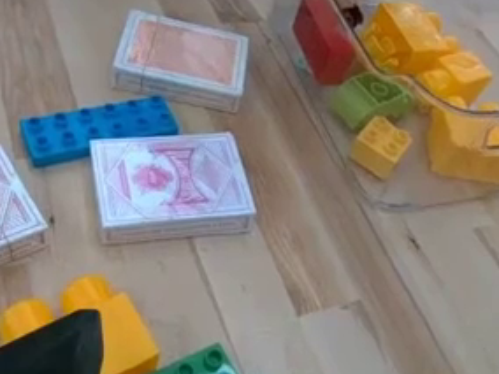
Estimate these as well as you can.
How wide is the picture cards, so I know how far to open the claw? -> It measures about 0.092 m.
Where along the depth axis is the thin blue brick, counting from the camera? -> I'd say 0.369 m.
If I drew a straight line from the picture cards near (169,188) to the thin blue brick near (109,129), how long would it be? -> Roughly 0.064 m in a straight line.
